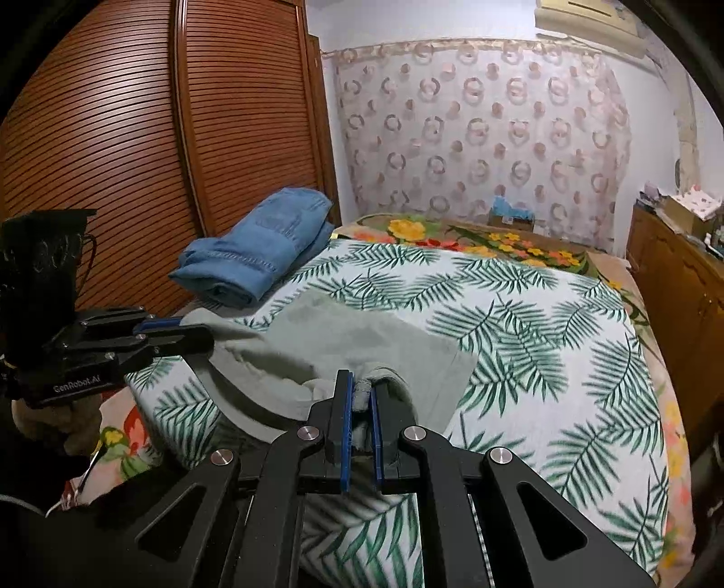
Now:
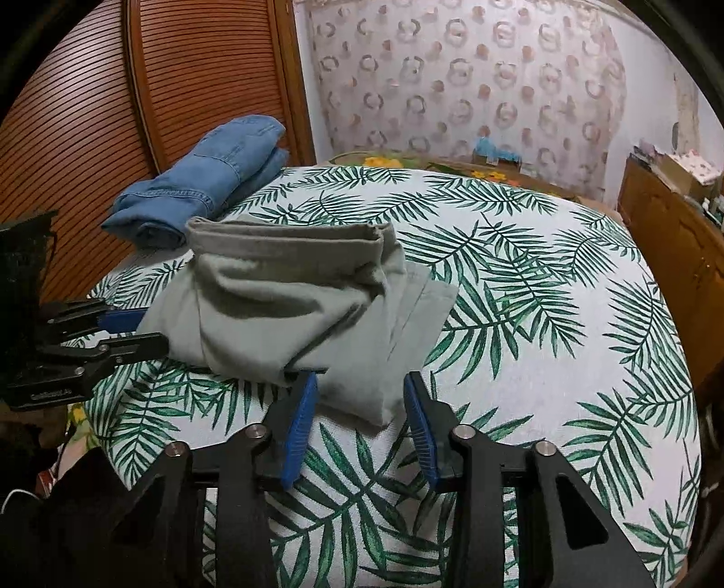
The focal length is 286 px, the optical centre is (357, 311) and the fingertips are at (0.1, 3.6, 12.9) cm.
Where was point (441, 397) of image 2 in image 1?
[467, 428]
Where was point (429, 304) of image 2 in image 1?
[458, 368]
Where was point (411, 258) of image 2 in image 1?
[444, 334]
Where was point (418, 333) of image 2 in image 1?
[452, 388]
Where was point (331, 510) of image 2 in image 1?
[375, 510]
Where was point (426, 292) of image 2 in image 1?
[456, 359]
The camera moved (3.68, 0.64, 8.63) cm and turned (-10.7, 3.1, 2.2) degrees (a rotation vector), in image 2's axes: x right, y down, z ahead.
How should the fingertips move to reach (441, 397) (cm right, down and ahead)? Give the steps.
In image 1: (467, 428)
Lens distortion: too large to triangulate
Depth ≈ 14.6 cm
Right of the camera ≈ 4.6 cm
Down from the camera ≈ 4.7 cm
From the fingertips = (right, down, depth) - fingertips = (4.6, 4.7, 14.6) - (0.1, 3.6, 12.9) = (4.5, 1.1, 1.7) cm
Would closing now pinch that exact spot? maybe
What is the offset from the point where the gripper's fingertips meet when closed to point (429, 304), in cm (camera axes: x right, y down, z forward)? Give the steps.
In image 1: (458, 368)
Lens distortion: too large to triangulate
Depth ≈ 18.4 cm
Right of the camera ≈ 4.8 cm
Down from the camera ≈ -0.4 cm
From the fingertips = (right, down, depth) - fingertips = (4.8, -0.4, 18.4) - (0.1, 3.6, 12.9) = (4.7, -4.0, 5.5) cm
Would closing now pinch that exact spot? no
